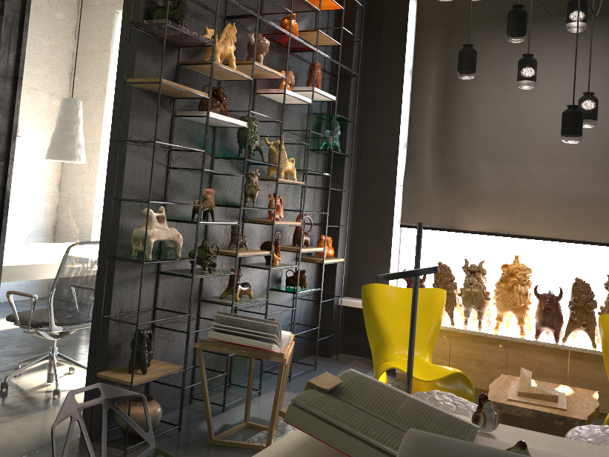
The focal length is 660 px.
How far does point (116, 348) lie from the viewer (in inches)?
154

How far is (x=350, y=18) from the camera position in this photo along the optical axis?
6.33m

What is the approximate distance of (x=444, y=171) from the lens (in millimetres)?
6235

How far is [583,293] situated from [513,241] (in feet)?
3.93

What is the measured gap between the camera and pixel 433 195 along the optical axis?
628 cm

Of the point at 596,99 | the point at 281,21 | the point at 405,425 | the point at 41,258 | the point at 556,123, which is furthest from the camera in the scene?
the point at 556,123

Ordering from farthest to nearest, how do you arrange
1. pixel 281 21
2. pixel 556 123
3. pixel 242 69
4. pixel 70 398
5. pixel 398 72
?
pixel 398 72, pixel 556 123, pixel 281 21, pixel 242 69, pixel 70 398

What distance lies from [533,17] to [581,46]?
0.51m

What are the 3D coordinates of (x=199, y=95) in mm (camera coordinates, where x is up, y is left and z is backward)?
(809, 641, -3937)

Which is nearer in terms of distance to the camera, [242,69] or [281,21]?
[242,69]

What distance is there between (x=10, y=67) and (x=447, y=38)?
4.34m

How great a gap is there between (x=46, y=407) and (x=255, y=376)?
7.13 feet

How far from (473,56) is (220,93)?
1.72 metres

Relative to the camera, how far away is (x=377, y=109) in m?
6.52

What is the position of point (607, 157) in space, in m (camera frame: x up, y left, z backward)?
(0.61, -2.60, -5.64)

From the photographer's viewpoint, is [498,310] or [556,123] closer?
[498,310]

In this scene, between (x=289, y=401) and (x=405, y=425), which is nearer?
(x=405, y=425)

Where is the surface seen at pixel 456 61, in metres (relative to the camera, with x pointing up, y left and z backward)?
(1.59, -1.45, -6.17)

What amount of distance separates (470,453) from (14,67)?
278 cm

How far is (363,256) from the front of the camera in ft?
21.6

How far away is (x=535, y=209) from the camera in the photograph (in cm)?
589

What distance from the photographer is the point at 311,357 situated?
21.0 ft

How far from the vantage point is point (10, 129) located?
3122 mm
